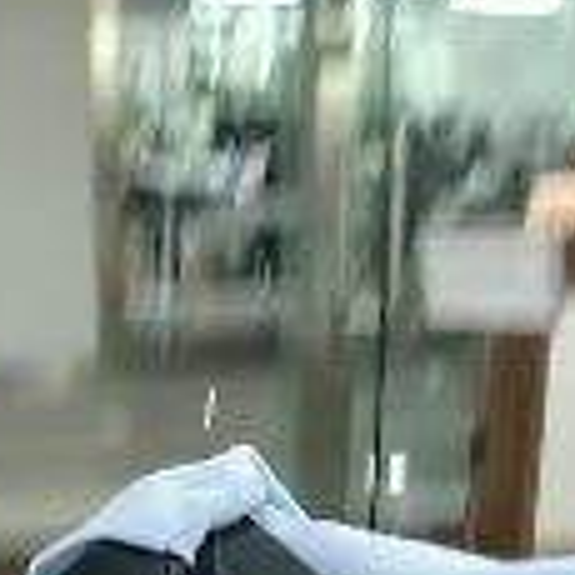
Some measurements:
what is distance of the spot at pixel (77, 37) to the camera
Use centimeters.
about 206.1 centimeters
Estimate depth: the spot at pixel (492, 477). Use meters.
about 2.220 meters
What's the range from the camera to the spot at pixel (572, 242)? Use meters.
about 2.264 meters
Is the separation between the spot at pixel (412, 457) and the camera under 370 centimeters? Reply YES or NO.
YES
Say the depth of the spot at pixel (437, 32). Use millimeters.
about 2190 millimeters
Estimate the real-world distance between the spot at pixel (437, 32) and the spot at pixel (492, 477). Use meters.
about 0.812 meters
